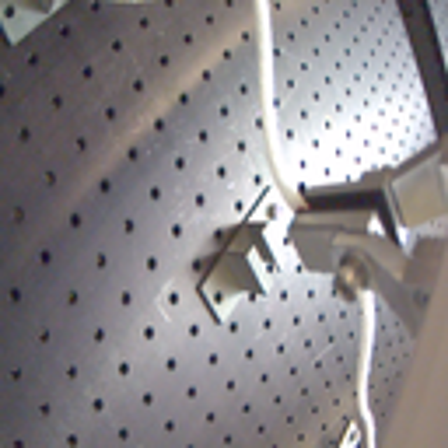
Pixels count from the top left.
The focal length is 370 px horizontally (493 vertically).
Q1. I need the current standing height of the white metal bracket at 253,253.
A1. As it sits, the white metal bracket at 253,253 is 29 millimetres tall.

